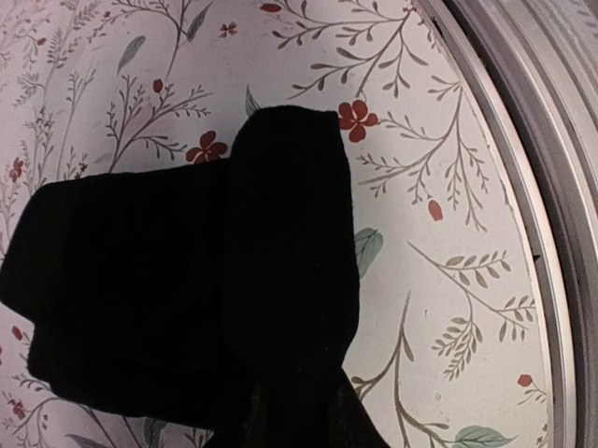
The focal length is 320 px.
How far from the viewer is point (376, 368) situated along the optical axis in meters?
0.108

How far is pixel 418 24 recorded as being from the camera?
0.135 metres

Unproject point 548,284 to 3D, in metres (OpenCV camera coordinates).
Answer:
(0.131, 0.034, 0.128)

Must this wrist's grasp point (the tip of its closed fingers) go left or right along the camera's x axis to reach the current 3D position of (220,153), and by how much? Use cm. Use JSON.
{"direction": "left", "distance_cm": 3.2}

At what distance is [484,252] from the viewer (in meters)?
0.113

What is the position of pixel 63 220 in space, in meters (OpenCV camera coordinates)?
(-0.080, 0.000, 0.089)

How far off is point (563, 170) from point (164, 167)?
0.193 m

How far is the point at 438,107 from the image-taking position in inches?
4.94

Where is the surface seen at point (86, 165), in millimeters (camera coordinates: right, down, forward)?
(-101, -26, 129)

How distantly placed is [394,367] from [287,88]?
4.80 inches

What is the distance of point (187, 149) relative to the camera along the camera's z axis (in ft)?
0.416

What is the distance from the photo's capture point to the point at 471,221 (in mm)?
116

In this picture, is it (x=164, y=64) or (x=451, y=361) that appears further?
(x=164, y=64)

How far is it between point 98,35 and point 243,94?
113mm

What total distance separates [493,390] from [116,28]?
268 millimetres

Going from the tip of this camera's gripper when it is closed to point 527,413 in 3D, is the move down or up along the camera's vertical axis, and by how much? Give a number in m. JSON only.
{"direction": "down", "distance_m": 0.035}

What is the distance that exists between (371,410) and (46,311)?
12.4 centimetres

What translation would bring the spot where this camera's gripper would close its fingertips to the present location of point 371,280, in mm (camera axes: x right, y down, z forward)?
(27, -29, 20)

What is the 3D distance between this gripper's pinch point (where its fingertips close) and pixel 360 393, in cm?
3.0

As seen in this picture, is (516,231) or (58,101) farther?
(58,101)

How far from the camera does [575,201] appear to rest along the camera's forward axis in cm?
11.9

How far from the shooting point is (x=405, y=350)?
4.26 inches

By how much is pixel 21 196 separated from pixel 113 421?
0.408ft

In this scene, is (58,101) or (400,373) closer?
(400,373)

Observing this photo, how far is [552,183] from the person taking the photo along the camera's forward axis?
133 mm
